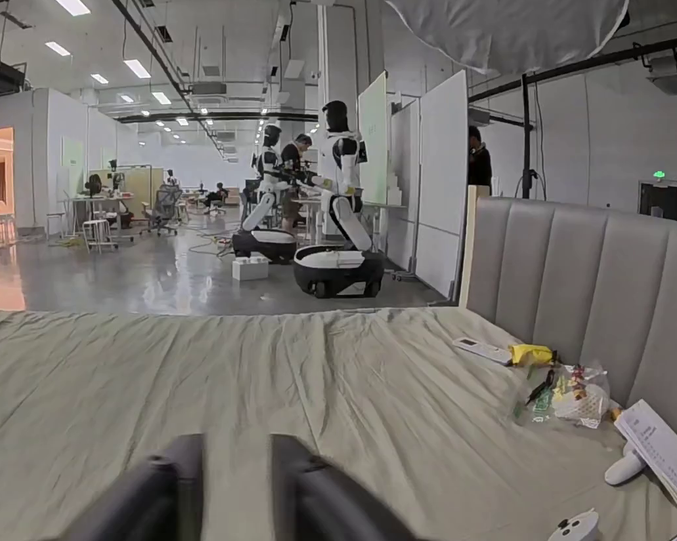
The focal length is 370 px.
Query: In this image, is pixel (387, 252) over 7.7 m away from the camera? Reply YES or NO.
Result: NO
Query: For this image, is pixel (193, 272) less than 7.1 m away from the camera? Reply YES or NO.
Result: YES
Query: Tell me whether pixel (414, 104) is closer to the camera than pixel (364, 109). Reply YES or NO.
Result: YES
Query: Pixel (118, 271) — depth (meters)?
Result: 3.56 m
Query: Ranking pixel (453, 23) and pixel (26, 61) by distance from the camera, which comes out farther?
Result: pixel (26, 61)
Query: Tell me how far it is between pixel (453, 23) and pixel (118, 271). [meters]
Result: 3.85 m
Query: Kindly provide the distance between pixel (193, 272) and pixel (387, 252). [meters]
Result: 2.22 m
